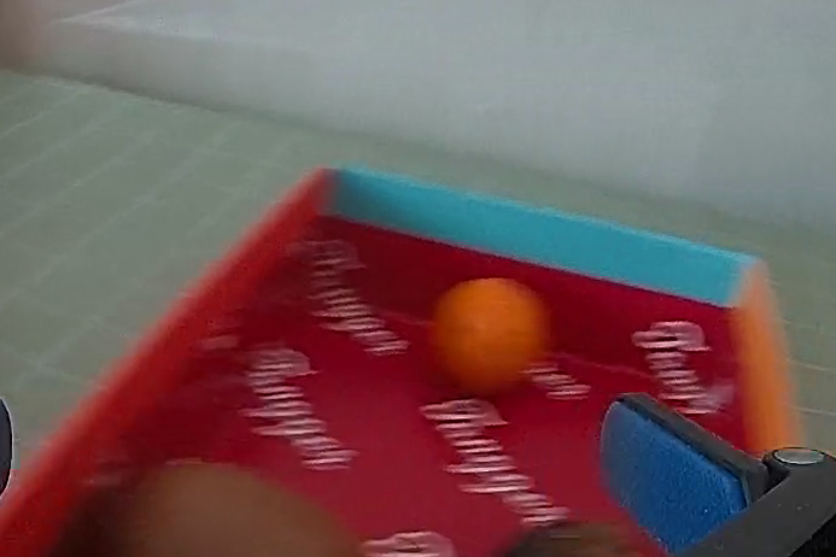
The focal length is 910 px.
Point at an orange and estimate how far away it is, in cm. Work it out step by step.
Pixel: (487, 327)
Edges: (444, 368), (533, 292)
Apparent size = √((533 - 444)² + (368 - 292)²) = 117 px
True size ≈ 4.1 cm
Depth = focal length · true size / apparent size = 910 · 4.1 / 117 = 31.9 cm
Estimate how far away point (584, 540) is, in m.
0.21
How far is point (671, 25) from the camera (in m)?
0.48
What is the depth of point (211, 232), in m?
0.41
